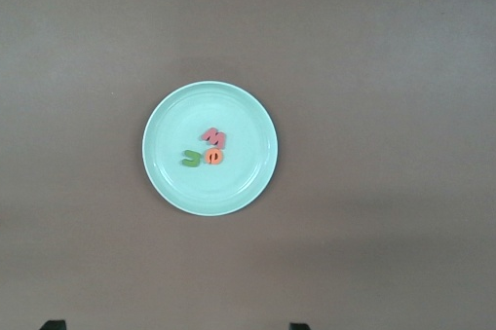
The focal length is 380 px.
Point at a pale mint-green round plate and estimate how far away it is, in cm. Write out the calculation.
Position in the image: (207, 188)
Edge pixels: (162, 101), (257, 196)
Apparent size = sqrt((257 - 162)^2 + (196 - 101)^2) = 134 px
Actual size: about 19.9 cm
Distance from the camera = focal length * actual size / apparent size = 380 * 19.9 / 134 = 56.4 cm
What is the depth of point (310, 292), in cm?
63.0
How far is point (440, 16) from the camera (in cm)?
53.4
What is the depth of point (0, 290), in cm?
63.9
